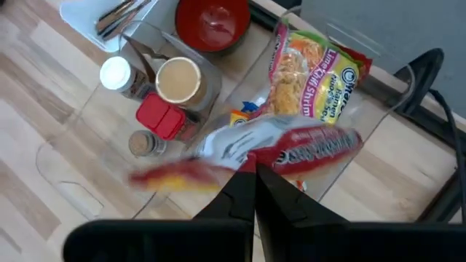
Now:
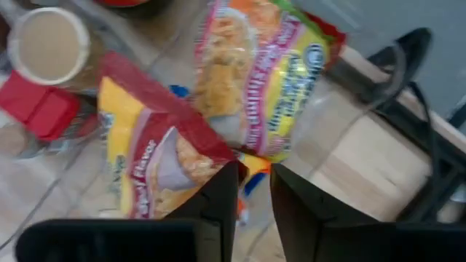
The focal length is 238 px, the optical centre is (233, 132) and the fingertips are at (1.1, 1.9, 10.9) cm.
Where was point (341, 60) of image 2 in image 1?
[369, 77]
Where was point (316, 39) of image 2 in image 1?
[349, 64]
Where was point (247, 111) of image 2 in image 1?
[303, 113]
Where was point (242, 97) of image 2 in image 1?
[299, 104]
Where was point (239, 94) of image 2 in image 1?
[298, 102]
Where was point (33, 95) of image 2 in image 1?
[159, 111]
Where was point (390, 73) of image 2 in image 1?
[409, 84]
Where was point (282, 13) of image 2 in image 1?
[326, 48]
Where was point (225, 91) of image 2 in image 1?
[289, 100]
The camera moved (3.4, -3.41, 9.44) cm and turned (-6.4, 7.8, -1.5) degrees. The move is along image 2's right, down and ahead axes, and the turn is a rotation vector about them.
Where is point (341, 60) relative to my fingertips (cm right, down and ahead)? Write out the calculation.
Same point in image 1: (369, 77)
Lens distortion: small
Corrected for the turn = (369, 77) rotated by (6.4, -7.8, 1.5) degrees = (334, 56)
Disparity in x = 334 − 341 = -7 px, too small to triangulate
Estimated depth ≈ 26.9 cm
Right of the camera = (x − centre x) × depth / focal length = (341 − 233) × 26.9 / 238 = 12.2 cm
Down from the camera = (y − centre y) × depth / focal length = (60 − 132) × 26.9 / 238 = -8.1 cm
From the fingertips = (right, down, depth) − fingertips = (12.2, -8.1, 26.9) − (1.1, 1.9, 10.9) = (11.1, -10.0, 16.0) cm
Between the fingers? no
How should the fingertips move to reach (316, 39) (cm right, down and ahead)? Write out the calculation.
Same point in image 1: (349, 64)
Lens distortion: small
Corrected for the turn = (349, 64) rotated by (6.4, -7.8, 1.5) degrees = (317, 42)
Disparity in y = 42 − 39 = 3 px, too small to triangulate
Estimated depth ≈ 20.1 cm
Right of the camera = (x − centre x) × depth / focal length = (316 − 233) × 20.1 / 238 = 7.0 cm
Down from the camera = (y − centre y) × depth / focal length = (39 − 132) × 20.1 / 238 = -7.9 cm
From the fingertips = (right, down, depth) − fingertips = (7.0, -7.9, 20.1) − (1.1, 1.9, 10.9) = (5.9, -9.8, 9.2) cm
Between the fingers? no
